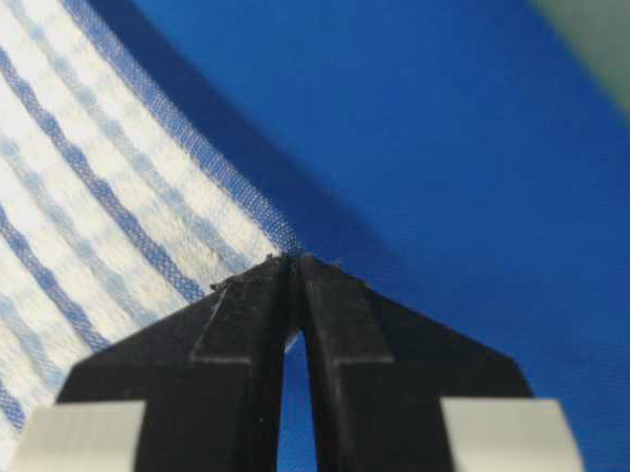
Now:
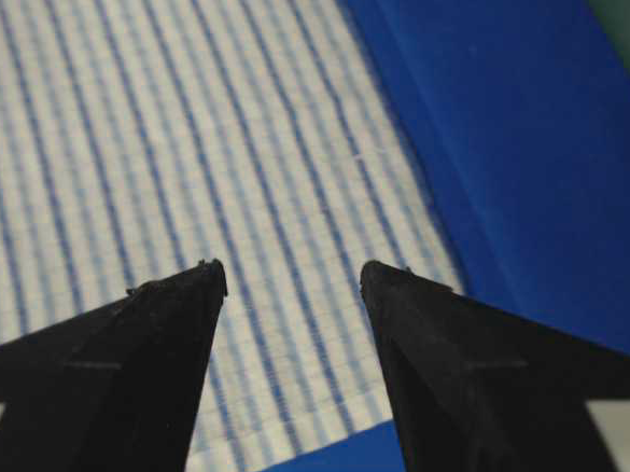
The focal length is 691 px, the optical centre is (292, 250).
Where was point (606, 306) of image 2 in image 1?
[384, 214]
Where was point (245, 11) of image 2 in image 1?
out of view
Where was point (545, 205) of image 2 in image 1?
[255, 67]
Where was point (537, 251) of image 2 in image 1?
[254, 150]
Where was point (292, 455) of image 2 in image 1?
out of view
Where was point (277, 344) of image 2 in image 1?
out of view
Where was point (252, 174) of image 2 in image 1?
out of view
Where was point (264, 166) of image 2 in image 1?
out of view
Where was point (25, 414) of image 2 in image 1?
on the gripper
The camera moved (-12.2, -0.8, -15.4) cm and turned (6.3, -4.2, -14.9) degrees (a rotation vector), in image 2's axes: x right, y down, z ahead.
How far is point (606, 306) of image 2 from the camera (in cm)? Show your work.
Same point in image 1: (384, 214)
Lens distortion: small
Corrected for the turn = (384, 214) rotated by (-6.3, 4.2, 14.9) degrees = (432, 321)
Shift in x = 432 − 606 = -174 px
Pixels from centre = 432 − 292 = 140 px
Depth = (focal length × move right − pixels from centre × move ahead) ÷ shift = (691 × (-12.2) − 140 × (-15.4)) ÷ (-174) = (-8430.2 − (-2156)) ÷ (-174) = -6274.2 ÷ (-174) = 36.1 cm
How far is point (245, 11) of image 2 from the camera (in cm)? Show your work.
Same point in image 1: out of view, so can't triangulate
Depth by eye ≈ 41.2 cm
